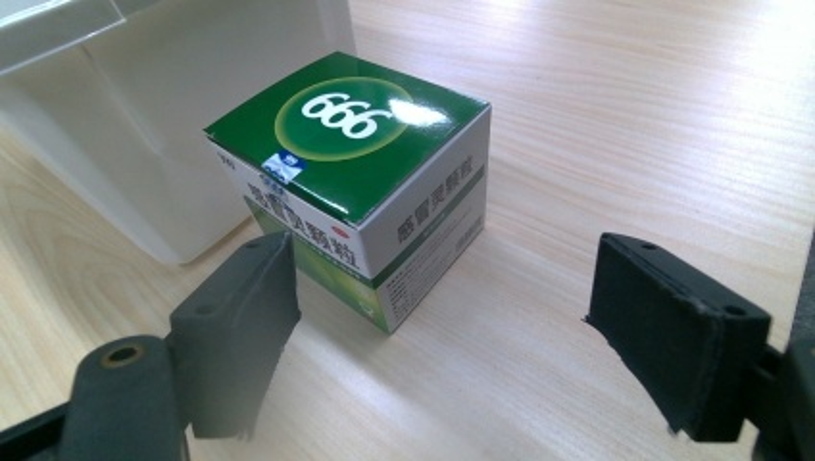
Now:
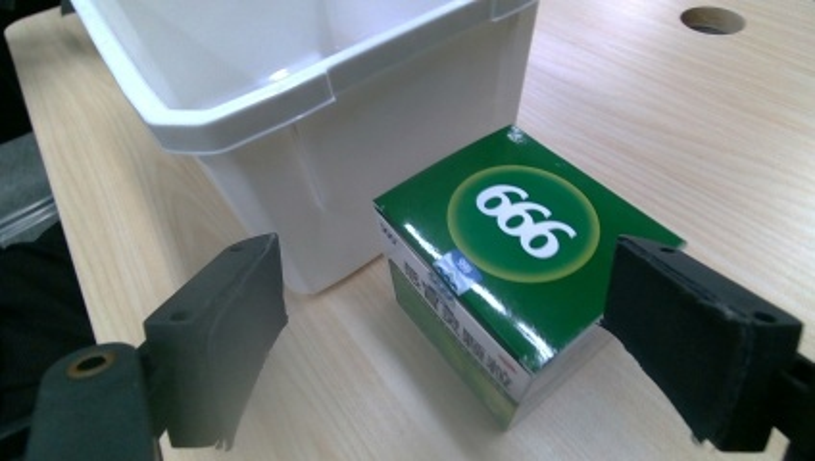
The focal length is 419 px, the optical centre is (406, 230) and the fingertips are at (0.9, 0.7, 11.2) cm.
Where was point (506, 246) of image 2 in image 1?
[329, 137]
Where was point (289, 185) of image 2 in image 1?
[108, 125]
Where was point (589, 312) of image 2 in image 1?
[405, 169]
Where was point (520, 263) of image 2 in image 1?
[342, 146]
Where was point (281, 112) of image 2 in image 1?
[62, 31]
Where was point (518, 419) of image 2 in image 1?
[398, 319]
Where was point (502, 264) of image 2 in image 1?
[326, 150]
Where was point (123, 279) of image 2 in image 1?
out of view
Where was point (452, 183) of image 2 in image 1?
[280, 102]
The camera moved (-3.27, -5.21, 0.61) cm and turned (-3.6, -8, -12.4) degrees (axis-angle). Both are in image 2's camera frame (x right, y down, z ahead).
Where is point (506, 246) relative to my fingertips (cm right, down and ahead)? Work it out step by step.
Same point in image 1: (329, 137)
Lens distortion: small
Without the rotation = (329, 137) rotated by (3.6, 8, 12.4) degrees = (412, 102)
Shift in y = 102 − 246 = -144 px
Pixels from centre = 102 − 230 = -128 px
Depth = (focal length × move down − pixels from centre × move ahead) / shift = (419 × (-5.21) − (-128) × 0.61) / (-144) = (-2182.99 − (-78.08)) / (-144) = -2104.91 / (-144) = 14.6 cm
Right of the camera = (x − centre x) × depth / focal length = (506 − 406) × 14.6 / 419 = 3.5 cm
Down from the camera = (y − centre y) × depth / focal length = (246 − 230) × 14.6 / 419 = 0.6 cm
From the fingertips = (right, down, depth) − fingertips = (3.5, 0.6, 14.6) − (0.9, 0.7, 11.2) = (2.6, -0.1, 3.4) cm
Is that point where the fingertips would close? no
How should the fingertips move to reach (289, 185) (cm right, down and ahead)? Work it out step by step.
Same point in image 1: (108, 125)
Lens distortion: small
Without the rotation = (108, 125) rotated by (3.6, 8, 12.4) degrees = (213, 54)
Shift in y = 54 − 185 = -131 px
Pixels from centre = 54 − 230 = -176 px
Depth = (focal length × move down − pixels from centre × move ahead) / shift = (419 × (-5.21) − (-176) × 0.61) / (-131) = (-2182.99 − (-107.36)) / (-131) = -2075.63 / (-131) = 15.8 cm
Right of the camera = (x − centre x) × depth / focal length = (289 − 406) × 15.8 / 419 = -4.4 cm
Down from the camera = (y − centre y) × depth / focal length = (185 − 230) × 15.8 / 419 = -1.7 cm
From the fingertips = (right, down, depth) − fingertips = (-4.4, -1.7, 15.8) − (0.9, 0.7, 11.2) = (-5.3, -2.4, 4.6) cm
Is that point where the fingertips would close? no
